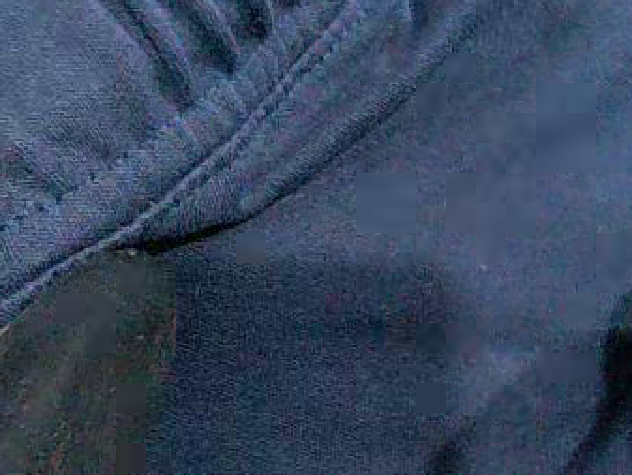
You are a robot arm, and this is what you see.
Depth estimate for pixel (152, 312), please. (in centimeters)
Roughly 9.1 centimeters.
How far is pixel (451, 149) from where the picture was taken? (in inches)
4.4 inches from the camera.
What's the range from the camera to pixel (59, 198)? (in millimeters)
Around 94 millimeters.
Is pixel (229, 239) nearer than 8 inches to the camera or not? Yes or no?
yes
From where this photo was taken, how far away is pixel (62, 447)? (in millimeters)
That's 68 millimeters.
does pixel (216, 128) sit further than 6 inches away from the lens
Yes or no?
no
